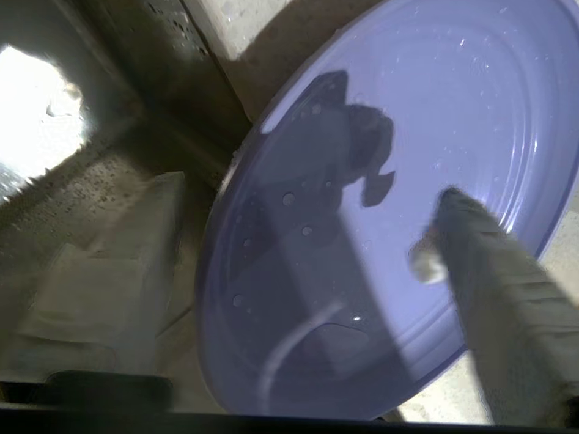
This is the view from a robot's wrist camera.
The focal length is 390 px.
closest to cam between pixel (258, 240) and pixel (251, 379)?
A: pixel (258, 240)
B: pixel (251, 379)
A
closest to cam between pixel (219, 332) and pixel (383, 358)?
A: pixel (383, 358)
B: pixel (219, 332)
B
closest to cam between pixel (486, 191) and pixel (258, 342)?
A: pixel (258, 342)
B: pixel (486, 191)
A
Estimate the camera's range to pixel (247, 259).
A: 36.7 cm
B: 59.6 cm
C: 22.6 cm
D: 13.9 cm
D
